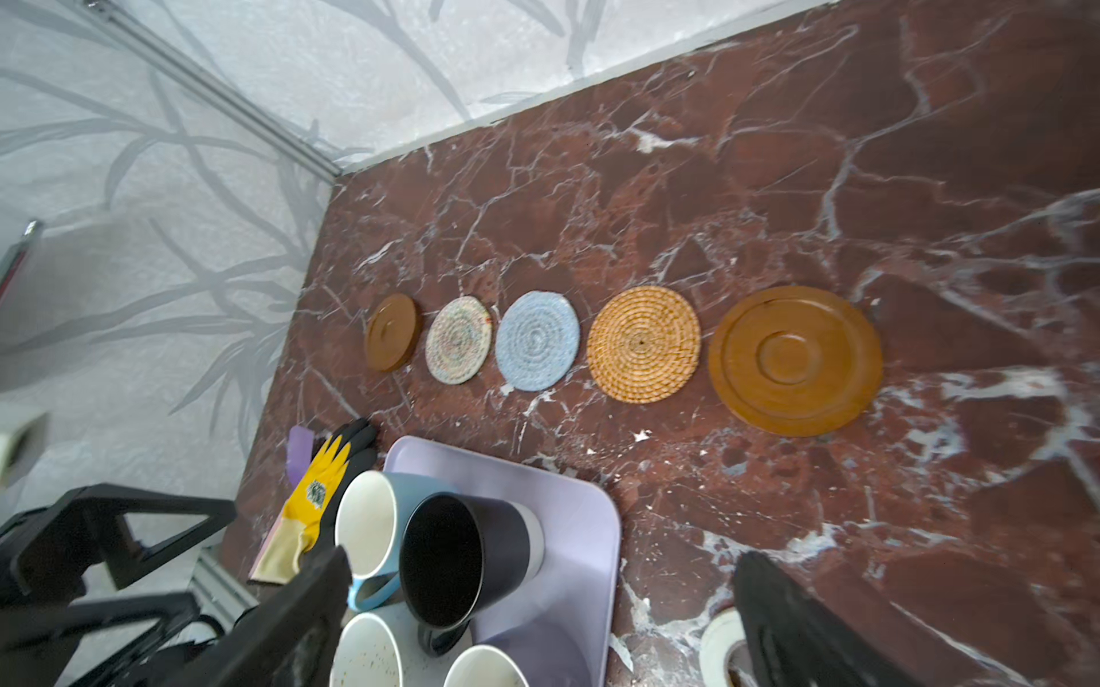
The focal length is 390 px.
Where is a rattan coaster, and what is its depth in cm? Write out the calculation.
Position in the image: (643, 337)
Endpoints: (643, 286), (643, 403)
Size in pixels = 403 − 286 = 117 px
Real size ≈ 10.5 cm
Distance = focal length × real size ÷ size in pixels = 390 × 10.5 ÷ 117 = 35.0 cm
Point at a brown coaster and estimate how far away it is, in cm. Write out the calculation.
Position in the image: (796, 351)
Endpoints: (795, 286), (795, 435)
Size in pixels = 435 − 286 = 149 px
Real size ≈ 10.7 cm
Distance = focal length × real size ÷ size in pixels = 390 × 10.7 ÷ 149 = 28.0 cm
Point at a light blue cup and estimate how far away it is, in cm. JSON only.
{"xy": [395, 494], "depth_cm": 33.4}
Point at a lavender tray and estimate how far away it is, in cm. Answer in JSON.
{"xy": [567, 595], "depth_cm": 33.7}
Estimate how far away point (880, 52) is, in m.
0.323
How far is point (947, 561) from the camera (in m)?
0.230
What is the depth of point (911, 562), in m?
0.237
